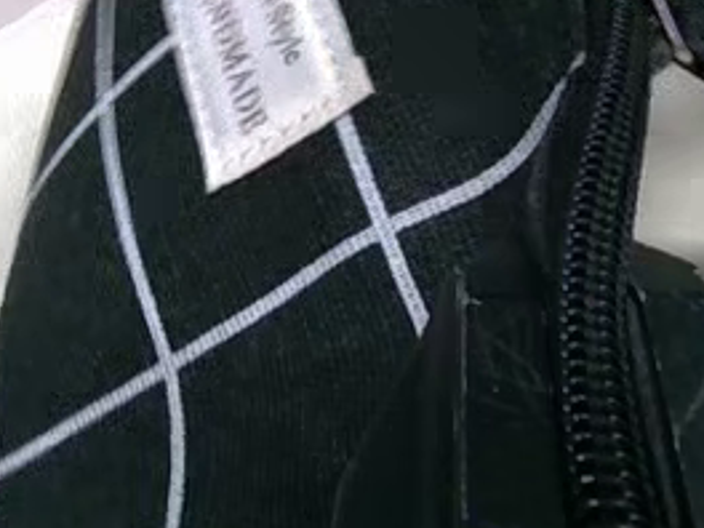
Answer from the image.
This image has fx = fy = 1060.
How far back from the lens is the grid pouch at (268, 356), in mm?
122 mm from the camera.
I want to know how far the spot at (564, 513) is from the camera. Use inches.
2.5 in, roughly.
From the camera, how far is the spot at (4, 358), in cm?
I'd say 16.2 cm.
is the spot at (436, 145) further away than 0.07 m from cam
yes
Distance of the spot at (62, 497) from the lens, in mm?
Roughly 138 mm.
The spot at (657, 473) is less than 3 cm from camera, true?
no
